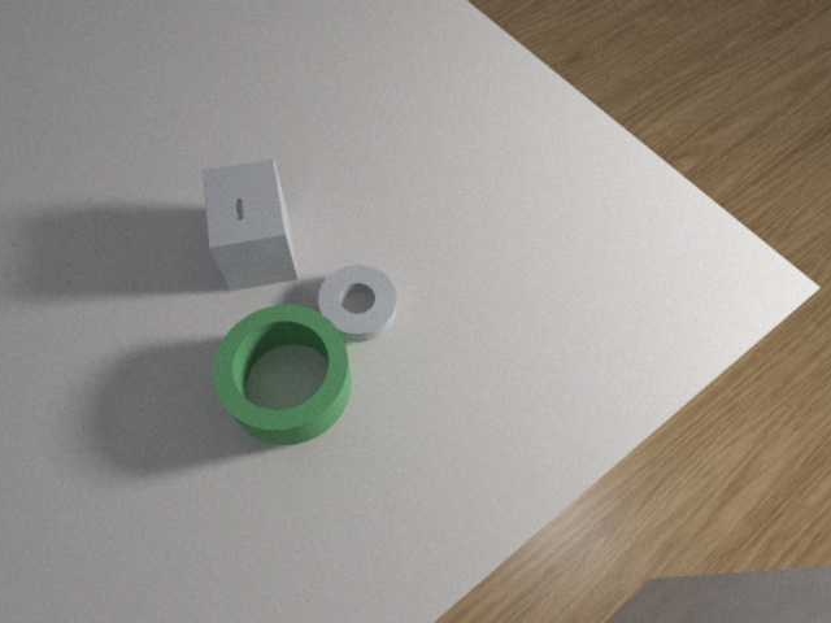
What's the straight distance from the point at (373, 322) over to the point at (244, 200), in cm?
15 cm.
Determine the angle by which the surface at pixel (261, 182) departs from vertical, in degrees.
90°.
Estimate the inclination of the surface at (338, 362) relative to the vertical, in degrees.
90°.
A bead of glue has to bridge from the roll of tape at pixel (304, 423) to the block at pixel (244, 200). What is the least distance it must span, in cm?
5 cm.
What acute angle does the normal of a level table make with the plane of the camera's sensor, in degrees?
63°.
